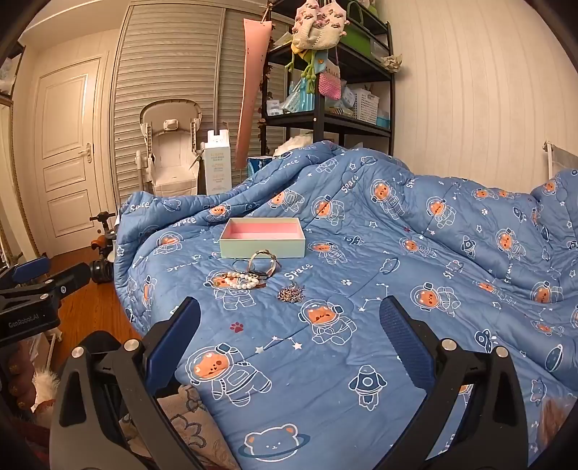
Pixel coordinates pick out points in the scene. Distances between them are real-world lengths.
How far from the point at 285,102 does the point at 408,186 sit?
885mm

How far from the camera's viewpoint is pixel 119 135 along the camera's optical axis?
1185 millimetres

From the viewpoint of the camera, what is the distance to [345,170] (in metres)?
0.677

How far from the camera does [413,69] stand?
106.0cm

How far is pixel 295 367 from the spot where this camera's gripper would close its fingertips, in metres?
0.183

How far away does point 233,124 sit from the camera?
5.776 ft

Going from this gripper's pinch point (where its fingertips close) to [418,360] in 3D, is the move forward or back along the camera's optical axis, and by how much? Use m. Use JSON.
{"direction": "back", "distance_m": 0.064}

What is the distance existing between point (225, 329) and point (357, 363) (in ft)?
0.649

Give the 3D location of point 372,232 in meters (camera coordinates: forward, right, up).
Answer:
(0.637, 0.253, 0.003)

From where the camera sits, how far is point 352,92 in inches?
43.30

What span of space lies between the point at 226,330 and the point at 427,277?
42.0 cm

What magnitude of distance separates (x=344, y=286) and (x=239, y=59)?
2076 mm

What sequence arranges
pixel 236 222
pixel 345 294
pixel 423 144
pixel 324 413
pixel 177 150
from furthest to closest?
pixel 177 150, pixel 423 144, pixel 236 222, pixel 345 294, pixel 324 413

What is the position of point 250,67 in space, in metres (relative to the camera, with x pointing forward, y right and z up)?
(0.933, -0.203, 0.888)

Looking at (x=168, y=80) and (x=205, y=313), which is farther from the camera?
(x=168, y=80)

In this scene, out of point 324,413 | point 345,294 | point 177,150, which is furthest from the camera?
point 177,150

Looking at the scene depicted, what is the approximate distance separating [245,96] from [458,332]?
4.047 ft

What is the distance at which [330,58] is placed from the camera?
2.783 ft

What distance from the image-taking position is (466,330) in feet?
0.896

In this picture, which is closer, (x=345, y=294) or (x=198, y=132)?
(x=345, y=294)

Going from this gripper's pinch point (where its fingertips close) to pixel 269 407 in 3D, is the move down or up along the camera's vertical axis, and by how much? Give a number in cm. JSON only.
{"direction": "down", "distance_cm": 15.8}

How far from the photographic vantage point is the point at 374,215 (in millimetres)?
665

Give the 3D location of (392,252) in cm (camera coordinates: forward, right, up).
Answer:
(55.6, 28.3, -5.3)

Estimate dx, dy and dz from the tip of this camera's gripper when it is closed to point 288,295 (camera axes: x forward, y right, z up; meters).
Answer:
(0.271, -0.001, -0.077)

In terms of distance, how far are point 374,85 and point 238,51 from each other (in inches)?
48.42

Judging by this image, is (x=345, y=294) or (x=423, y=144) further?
(x=423, y=144)

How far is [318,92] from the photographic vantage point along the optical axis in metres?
0.865
